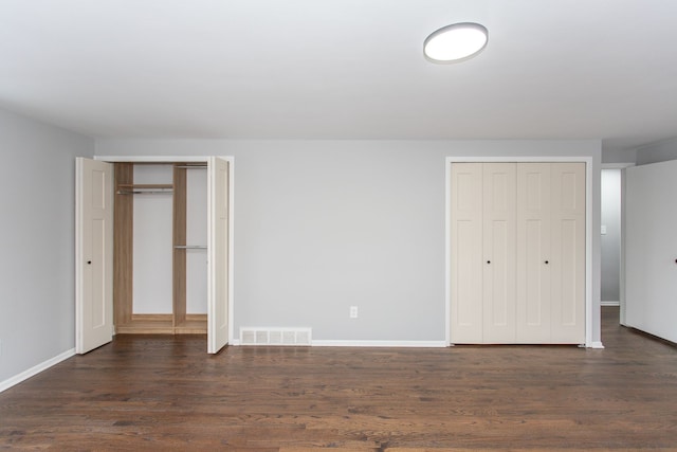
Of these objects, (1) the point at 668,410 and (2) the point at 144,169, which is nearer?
(1) the point at 668,410

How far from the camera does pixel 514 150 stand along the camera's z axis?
3.93 meters

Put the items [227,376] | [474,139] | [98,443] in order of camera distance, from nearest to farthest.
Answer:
1. [98,443]
2. [227,376]
3. [474,139]

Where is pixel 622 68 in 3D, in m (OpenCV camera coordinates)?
(1.66, -0.92, 2.10)

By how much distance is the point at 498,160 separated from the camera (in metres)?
3.94

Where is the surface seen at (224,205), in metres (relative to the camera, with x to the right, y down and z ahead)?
(-1.23, -0.22, 3.88)

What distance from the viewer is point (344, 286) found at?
397 cm

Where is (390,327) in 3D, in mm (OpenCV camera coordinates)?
(577, 1119, 3947)

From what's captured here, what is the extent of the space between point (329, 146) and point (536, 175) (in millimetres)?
2301

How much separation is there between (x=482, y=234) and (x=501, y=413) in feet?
6.33

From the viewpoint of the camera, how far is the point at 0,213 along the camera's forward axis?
2846 mm

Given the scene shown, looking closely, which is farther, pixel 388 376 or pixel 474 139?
pixel 474 139

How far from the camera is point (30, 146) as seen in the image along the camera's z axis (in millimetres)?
3135

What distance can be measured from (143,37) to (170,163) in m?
2.85

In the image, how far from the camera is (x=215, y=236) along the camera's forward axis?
12.0 ft

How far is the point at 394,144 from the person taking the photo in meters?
3.95

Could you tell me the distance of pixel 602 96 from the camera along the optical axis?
101 inches

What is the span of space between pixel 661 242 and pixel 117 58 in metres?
5.46

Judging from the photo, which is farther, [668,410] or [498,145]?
[498,145]

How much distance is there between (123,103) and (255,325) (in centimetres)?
249

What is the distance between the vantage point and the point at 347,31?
1687mm

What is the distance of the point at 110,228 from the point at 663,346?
6.28 m

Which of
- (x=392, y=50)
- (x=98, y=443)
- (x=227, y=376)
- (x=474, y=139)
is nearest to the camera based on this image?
(x=392, y=50)
